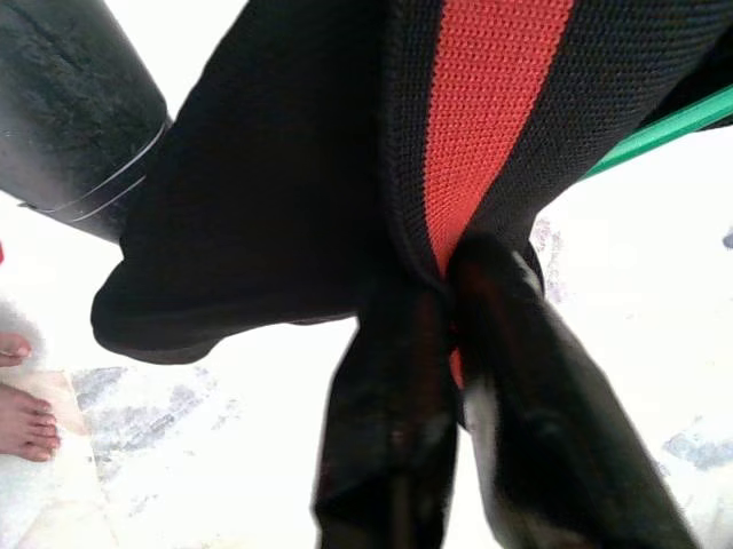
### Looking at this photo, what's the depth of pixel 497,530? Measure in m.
0.069 m

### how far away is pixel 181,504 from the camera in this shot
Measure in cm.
77.6 cm

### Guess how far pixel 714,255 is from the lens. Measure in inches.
37.3 in

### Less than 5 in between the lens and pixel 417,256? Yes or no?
yes

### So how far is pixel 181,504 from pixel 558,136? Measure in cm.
89.4 cm

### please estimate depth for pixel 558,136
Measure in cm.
6.6 cm

